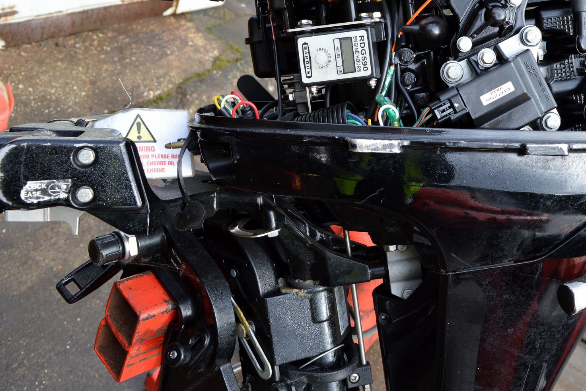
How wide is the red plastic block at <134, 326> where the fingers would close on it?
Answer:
Approx. 0.070m.
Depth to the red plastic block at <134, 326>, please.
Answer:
Approx. 0.915m.
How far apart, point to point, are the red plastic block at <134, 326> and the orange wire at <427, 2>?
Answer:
Approx. 0.478m.
